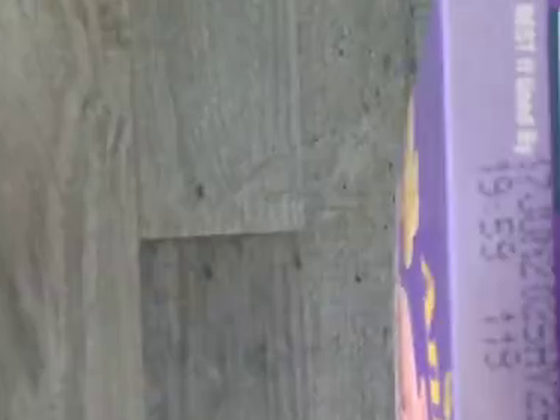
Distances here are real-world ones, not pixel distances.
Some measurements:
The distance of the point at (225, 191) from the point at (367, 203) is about 7.4 cm.
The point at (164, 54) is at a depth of 47.6 cm.
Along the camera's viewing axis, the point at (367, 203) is 47.0 cm out.
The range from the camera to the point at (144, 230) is 47.4 cm.
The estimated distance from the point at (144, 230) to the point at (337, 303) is 10.6 cm.
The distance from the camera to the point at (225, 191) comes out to 47.2 cm.
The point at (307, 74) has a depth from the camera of 47.3 cm.
